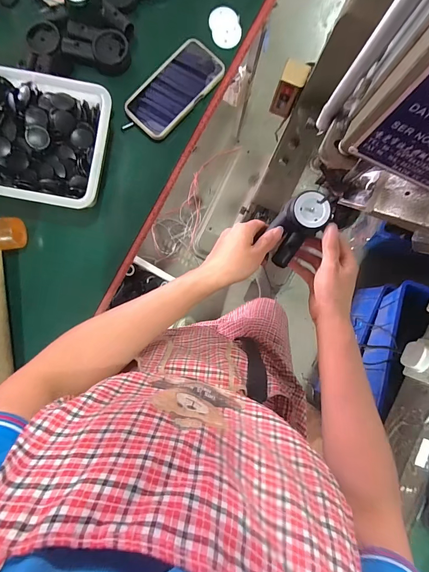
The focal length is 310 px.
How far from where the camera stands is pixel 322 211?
1.325ft

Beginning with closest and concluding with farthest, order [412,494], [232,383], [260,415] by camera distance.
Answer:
[260,415]
[232,383]
[412,494]

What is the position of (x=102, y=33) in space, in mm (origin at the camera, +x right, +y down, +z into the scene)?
(-176, -396, 487)

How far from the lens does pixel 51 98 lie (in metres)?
0.448

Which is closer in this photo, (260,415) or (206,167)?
(260,415)

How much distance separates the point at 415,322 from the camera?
36.50 inches

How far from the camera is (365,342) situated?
3.632ft

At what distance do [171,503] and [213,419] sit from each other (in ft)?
0.338

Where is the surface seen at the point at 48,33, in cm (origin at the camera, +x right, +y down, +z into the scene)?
(-26.1, -39.6, 48.7)

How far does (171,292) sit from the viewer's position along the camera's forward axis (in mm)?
357

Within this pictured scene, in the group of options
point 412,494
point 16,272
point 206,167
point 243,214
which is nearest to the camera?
point 16,272

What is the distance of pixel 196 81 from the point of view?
20.61 inches

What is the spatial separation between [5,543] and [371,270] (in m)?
1.391

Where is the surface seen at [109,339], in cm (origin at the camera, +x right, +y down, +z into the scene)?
(-11.7, 6.0, 33.9)

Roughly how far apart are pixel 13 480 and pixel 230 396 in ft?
0.675

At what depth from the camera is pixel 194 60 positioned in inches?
20.32

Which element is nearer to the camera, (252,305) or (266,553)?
(266,553)

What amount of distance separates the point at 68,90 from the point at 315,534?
588 millimetres

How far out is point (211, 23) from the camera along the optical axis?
1.685ft

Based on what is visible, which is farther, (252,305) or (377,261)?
(377,261)

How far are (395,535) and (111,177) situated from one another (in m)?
0.596

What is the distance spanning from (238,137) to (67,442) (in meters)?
1.375

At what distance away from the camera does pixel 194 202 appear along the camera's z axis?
1.378m
